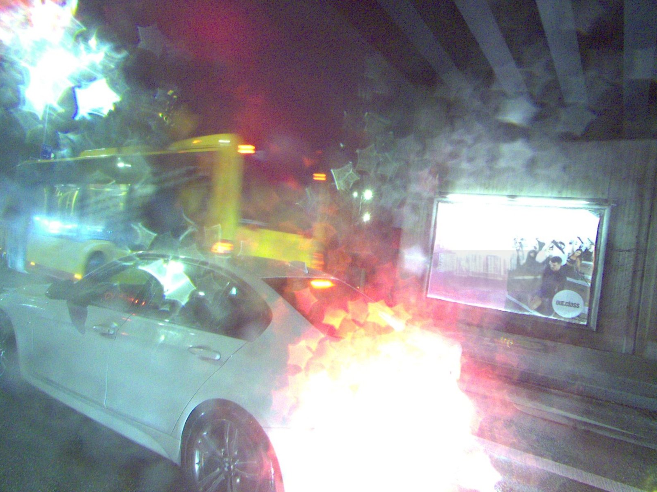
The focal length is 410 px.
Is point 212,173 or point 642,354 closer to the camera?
point 212,173

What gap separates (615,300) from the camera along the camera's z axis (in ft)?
30.1

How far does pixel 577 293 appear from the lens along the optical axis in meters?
9.41

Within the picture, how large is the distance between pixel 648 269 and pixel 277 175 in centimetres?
831

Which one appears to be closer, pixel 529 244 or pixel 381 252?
pixel 529 244

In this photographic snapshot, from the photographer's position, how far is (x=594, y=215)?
937 centimetres

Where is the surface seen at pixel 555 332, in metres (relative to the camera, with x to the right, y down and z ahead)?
(5.28, 1.95, 9.63)

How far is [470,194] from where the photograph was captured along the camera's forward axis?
1002 centimetres

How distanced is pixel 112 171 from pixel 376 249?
10463mm

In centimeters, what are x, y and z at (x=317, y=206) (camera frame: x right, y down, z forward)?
(-20, -67, 714)

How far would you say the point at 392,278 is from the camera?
13294mm

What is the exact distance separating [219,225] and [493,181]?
7596 millimetres

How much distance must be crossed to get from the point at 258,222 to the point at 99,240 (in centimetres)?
378

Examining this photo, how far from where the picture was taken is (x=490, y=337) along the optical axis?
931cm

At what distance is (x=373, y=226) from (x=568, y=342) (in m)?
9.71

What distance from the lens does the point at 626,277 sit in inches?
359

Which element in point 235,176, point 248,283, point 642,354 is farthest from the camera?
point 642,354

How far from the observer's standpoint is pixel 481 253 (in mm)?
10388

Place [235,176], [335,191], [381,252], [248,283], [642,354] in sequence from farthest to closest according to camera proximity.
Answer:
[381,252] > [642,354] > [335,191] > [235,176] > [248,283]

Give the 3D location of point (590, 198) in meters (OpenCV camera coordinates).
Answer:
(5.97, -1.05, 9.55)

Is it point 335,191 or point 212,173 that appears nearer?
point 212,173

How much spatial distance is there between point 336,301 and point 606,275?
8.74m

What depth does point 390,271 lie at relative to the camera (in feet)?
45.5
